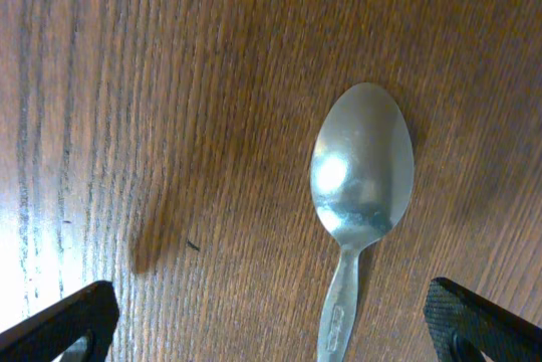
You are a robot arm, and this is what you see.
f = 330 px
In 3D, how far are the fingertips from the utensil handle at pixel (338, 310)? -> Approx. 34 mm
Determine whether the metal spoon at pixel (363, 155) is within 80 mm of the end-effector fingertips. Return a boolean. -> True
